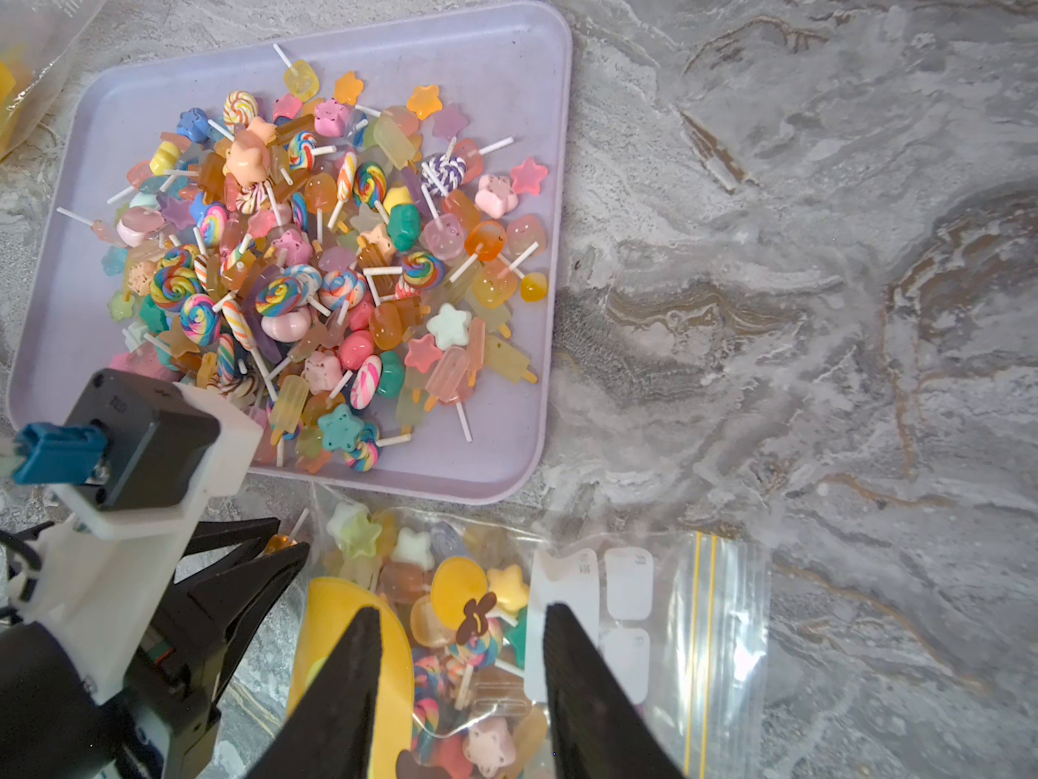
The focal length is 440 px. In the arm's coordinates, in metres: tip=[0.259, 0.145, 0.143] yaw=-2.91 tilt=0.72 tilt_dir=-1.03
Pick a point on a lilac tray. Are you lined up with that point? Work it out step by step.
Lilac tray: at (528, 101)
Spot straight below the gripper: (525, 549)
Offset right in the picture ≈ 0.009 m
Offset up in the picture ≈ 0.233 m
Picture right, in the arm's axes = (cos(yaw), sin(yaw)) = (cos(-2.91), sin(-2.91)) = (-0.973, -0.230)
Picture up, in the arm's axes = (-sin(yaw), cos(yaw)) = (0.230, -0.973)
Move = offset right · picture right + offset up · picture up = 0.009 · (-0.973, -0.230) + 0.233 · (0.230, -0.973) = (0.045, -0.229) m
Target = tip + move = (0.259, 0.145) + (0.045, -0.229) = (0.304, -0.084) m
Distance to move = √(0.045² + (-0.229)²) = 0.233 m
Lined up (within 0.02 m)? 0.233 ≥ 0.02, so no
